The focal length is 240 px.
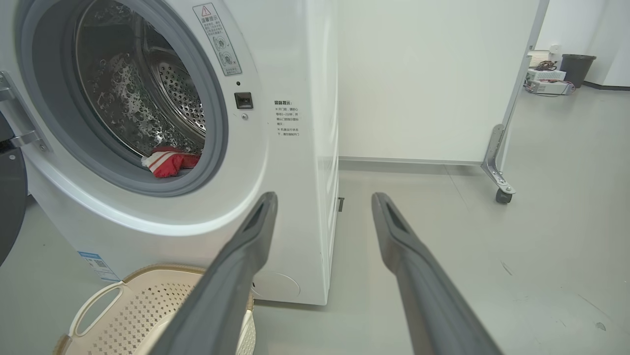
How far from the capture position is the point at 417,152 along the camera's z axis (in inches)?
35.45

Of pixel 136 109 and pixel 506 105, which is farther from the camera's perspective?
pixel 506 105

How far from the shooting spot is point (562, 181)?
2.861 ft

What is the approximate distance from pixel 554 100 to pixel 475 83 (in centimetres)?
166.8

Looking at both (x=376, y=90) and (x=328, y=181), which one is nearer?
(x=328, y=181)

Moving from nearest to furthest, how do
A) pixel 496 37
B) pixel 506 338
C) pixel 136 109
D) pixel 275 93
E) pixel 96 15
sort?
pixel 275 93 < pixel 96 15 < pixel 506 338 < pixel 136 109 < pixel 496 37

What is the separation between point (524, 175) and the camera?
35.96 inches

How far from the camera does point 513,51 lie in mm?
668

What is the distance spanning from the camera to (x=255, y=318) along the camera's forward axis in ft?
1.629

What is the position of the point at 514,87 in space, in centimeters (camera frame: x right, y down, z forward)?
(61.5, -27.3, 72.1)

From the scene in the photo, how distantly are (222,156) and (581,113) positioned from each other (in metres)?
2.223

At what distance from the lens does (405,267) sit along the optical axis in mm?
72

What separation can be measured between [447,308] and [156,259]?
1.812 ft

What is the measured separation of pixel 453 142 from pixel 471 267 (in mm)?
453

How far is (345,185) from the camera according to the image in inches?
35.77

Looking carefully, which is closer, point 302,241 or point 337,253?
point 302,241

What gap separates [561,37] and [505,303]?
109.57 inches

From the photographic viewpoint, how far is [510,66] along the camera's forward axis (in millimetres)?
691

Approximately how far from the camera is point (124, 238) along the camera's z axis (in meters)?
0.449

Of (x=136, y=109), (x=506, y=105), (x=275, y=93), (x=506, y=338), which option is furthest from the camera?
(x=506, y=105)

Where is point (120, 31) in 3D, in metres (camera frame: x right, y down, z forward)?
(-0.428, -0.321, 0.518)

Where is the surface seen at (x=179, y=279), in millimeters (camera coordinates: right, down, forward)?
(-260, 199, 464)

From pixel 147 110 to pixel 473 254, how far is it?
0.905 metres
